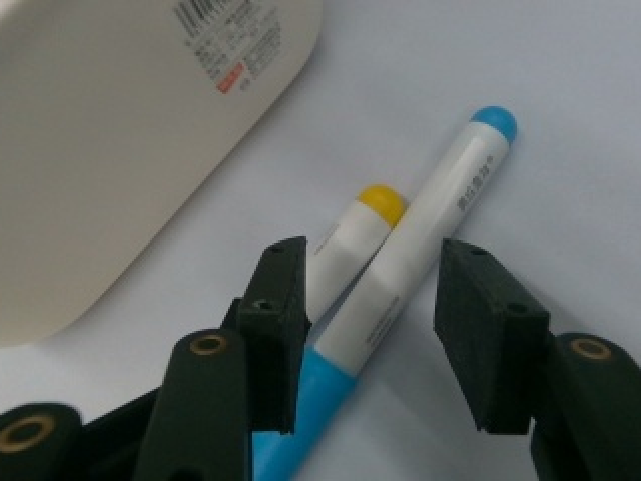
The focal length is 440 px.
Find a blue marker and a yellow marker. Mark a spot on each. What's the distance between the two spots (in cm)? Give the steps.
Blue marker: pixel (427, 241), depth ≈ 12.4 cm
Yellow marker: pixel (357, 231), depth ≈ 12.8 cm
Difference across the image ≈ 2.0 cm
Depth difference = 12.8 - 12.4 = 0.4 cm
Total distance = sqrt(difference across the image^2 + depth difference^2) = sqrt(2.0^2 + 0.4^2) = 2.0 cm
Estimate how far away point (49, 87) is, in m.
0.084
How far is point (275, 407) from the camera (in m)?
0.074
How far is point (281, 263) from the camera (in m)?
0.087
